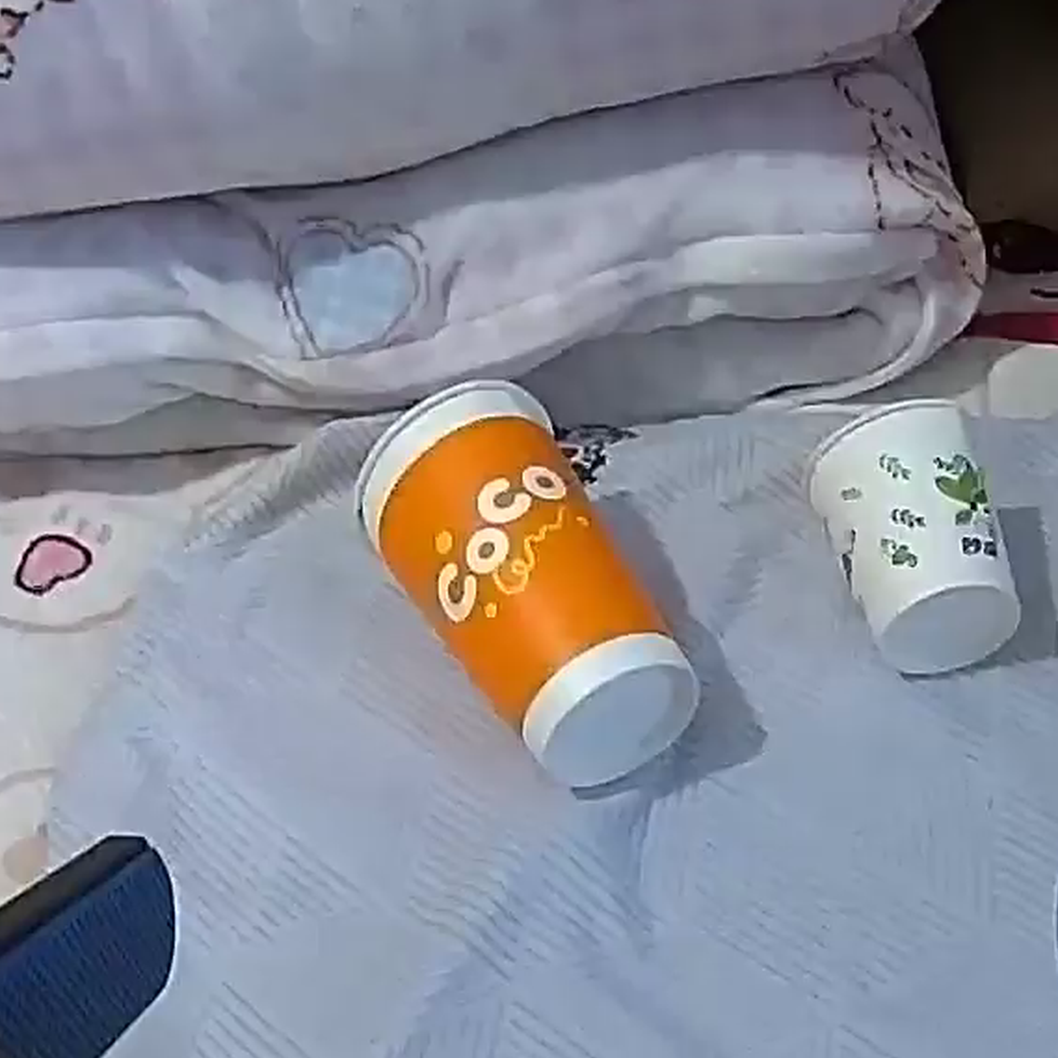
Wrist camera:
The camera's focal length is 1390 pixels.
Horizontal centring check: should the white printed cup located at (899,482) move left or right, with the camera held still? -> Left
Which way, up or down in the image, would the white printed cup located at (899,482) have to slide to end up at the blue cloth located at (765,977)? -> Down
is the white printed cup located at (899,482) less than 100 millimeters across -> Yep
